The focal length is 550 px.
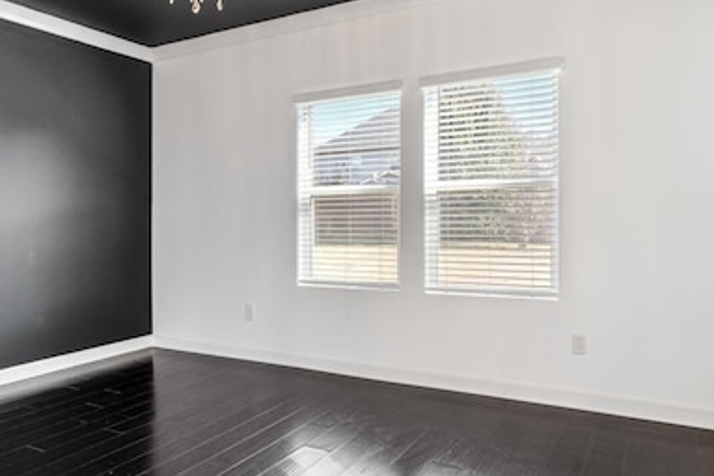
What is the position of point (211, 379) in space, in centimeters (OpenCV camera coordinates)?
(-110, 107, 422)

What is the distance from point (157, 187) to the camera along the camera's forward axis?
5.39 m

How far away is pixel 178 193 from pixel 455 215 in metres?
2.78

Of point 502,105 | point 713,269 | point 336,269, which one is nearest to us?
point 713,269

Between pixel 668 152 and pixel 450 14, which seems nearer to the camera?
pixel 668 152

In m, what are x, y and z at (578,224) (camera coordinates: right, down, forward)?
(1.40, -0.08, 3.41)

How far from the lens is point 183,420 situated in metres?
3.38

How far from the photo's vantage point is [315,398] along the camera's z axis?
375 centimetres

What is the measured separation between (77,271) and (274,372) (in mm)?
1915

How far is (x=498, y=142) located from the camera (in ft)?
12.1

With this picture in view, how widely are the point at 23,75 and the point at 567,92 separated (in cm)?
405

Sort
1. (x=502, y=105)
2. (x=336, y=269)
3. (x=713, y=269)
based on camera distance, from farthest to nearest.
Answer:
(x=336, y=269) → (x=502, y=105) → (x=713, y=269)

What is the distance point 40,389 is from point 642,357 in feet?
13.5

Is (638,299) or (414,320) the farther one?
(414,320)

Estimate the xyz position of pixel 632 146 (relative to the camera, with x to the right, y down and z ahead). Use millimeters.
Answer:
(1661, -551, 3236)

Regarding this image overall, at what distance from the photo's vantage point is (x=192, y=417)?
3440 mm

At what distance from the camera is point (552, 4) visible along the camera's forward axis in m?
3.47

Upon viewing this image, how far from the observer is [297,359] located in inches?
180

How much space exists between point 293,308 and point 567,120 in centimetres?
256

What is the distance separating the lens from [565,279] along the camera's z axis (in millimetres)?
3442

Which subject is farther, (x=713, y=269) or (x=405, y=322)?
(x=405, y=322)

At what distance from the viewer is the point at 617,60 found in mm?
3266

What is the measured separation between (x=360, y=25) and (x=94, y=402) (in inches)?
130
